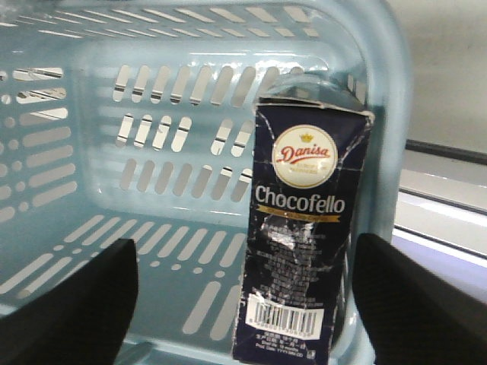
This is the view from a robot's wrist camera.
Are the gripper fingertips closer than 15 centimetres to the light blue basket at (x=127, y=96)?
no
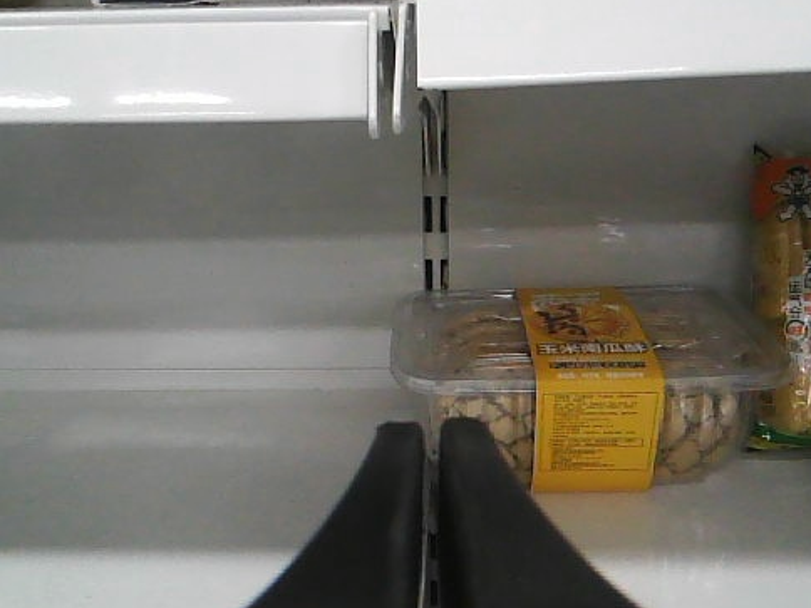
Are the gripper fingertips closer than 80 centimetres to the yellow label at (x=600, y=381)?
yes
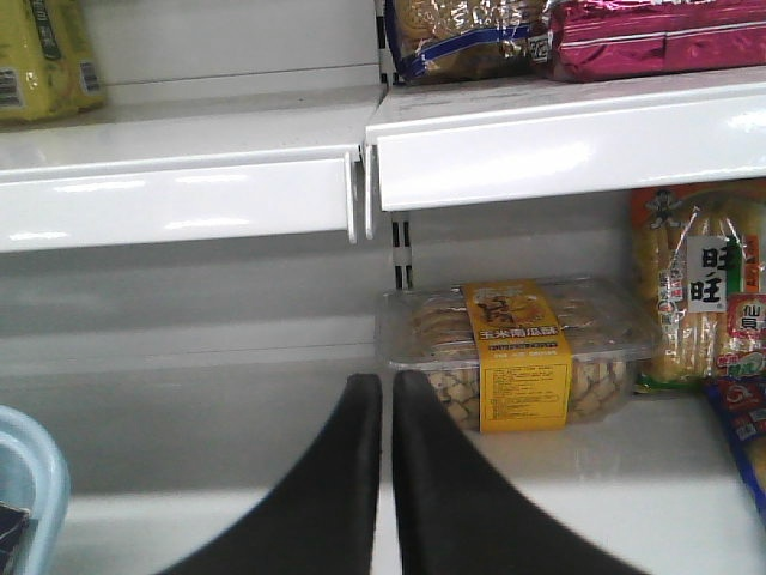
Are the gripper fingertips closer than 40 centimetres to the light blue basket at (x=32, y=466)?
yes
